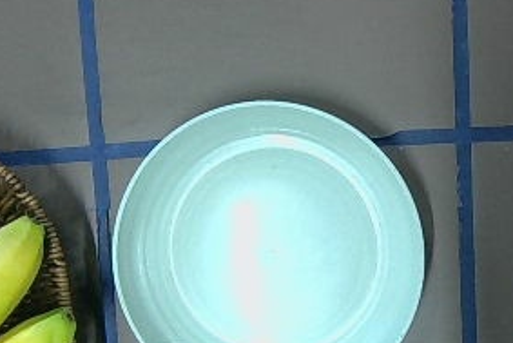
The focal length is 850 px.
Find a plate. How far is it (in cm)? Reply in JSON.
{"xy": [267, 244], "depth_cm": 55.0}
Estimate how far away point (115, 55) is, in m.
0.55
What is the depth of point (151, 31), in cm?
54.4
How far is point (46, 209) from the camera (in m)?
0.56
